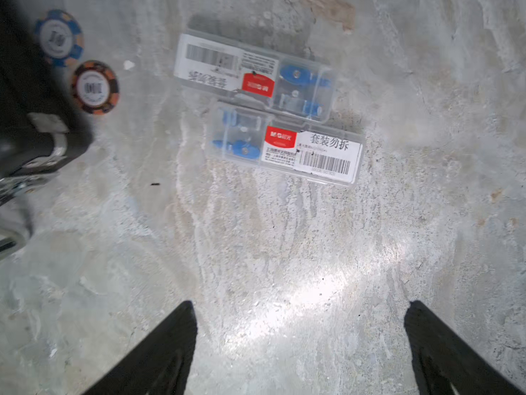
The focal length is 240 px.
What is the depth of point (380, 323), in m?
0.225
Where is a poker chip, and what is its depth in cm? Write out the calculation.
Location: (94, 79)
Opposite edges: (71, 89), (118, 85)
Span in the image = √((118 - 71)² + (89 - 85)²) = 47 px
True span ≈ 4.0 cm
Depth = focal length · true span / span in the image = 240 · 4.0 / 47 = 20.4 cm
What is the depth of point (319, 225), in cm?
21.6
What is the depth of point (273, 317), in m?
0.227
